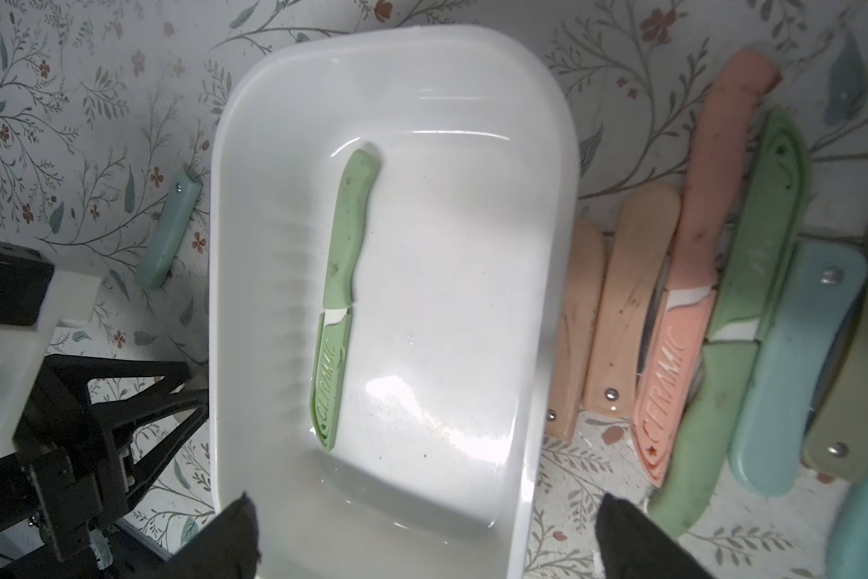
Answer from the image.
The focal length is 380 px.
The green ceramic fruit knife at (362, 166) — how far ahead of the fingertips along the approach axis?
That'd be 16.2 centimetres.
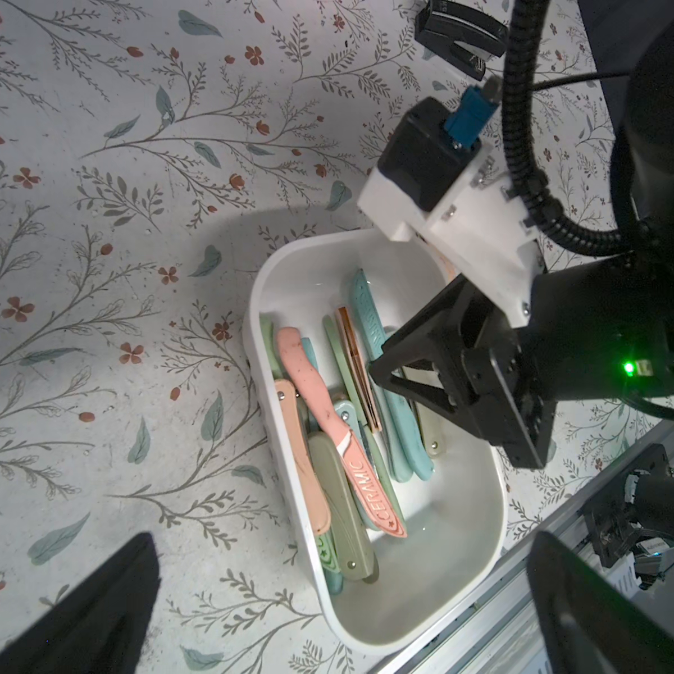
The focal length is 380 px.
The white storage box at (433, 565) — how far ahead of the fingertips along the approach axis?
That'd be 12.5 centimetres.
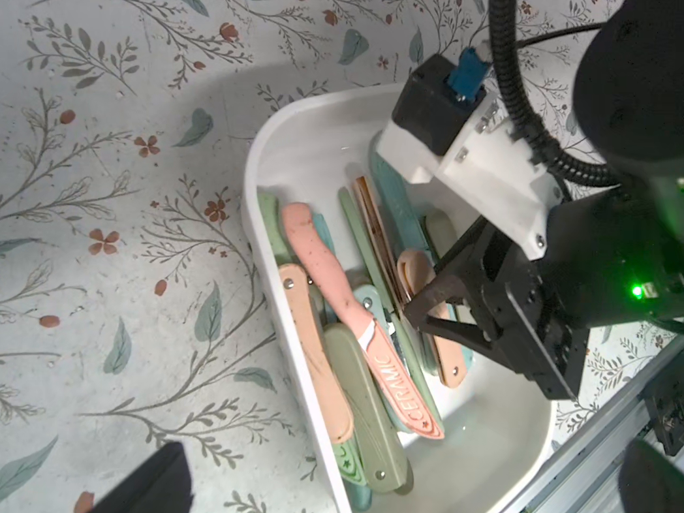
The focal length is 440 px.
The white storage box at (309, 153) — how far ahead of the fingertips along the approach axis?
That'd be 22.2 centimetres.
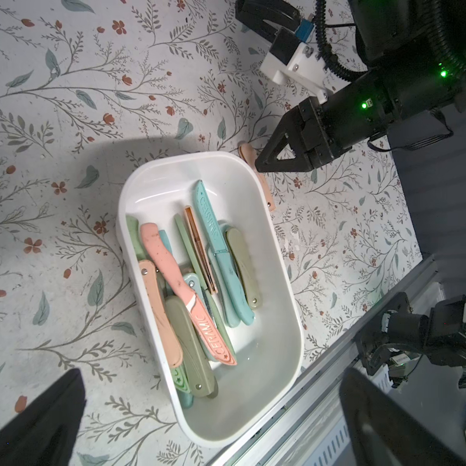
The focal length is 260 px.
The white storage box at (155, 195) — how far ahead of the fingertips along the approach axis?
That'd be 21.5 centimetres.
